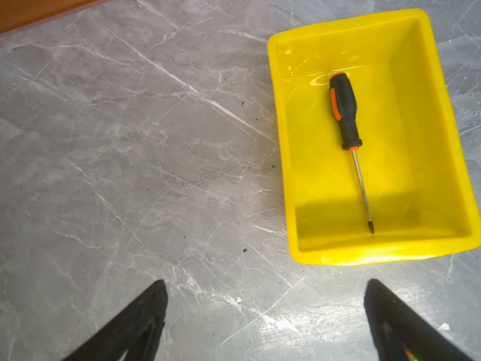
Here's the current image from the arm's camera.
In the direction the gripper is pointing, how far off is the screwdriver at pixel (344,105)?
0.209 m.
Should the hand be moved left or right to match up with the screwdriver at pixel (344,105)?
Right.
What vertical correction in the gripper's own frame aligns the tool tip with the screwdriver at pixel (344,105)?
0.045 m up.
